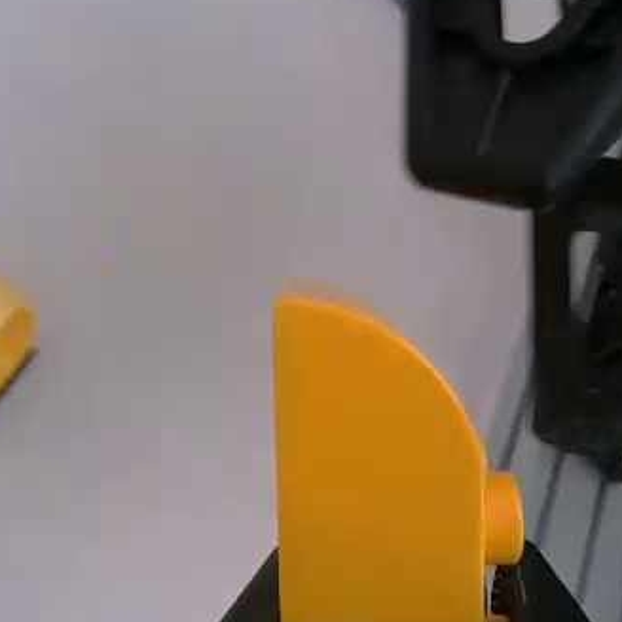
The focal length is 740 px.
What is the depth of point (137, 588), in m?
0.279
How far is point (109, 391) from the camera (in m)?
0.291
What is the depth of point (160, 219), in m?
0.327
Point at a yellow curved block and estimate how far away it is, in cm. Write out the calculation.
Pixel: (397, 516)
Opposite edges: (279, 530), (521, 524)
Size in the image = sqrt((521 - 279)**2 + (530 - 524)**2) = 242 px
Actual size ~ 2.4 cm
Distance = focal length * actual size / size in the image = 740 * 2.4 / 242 = 7.3 cm
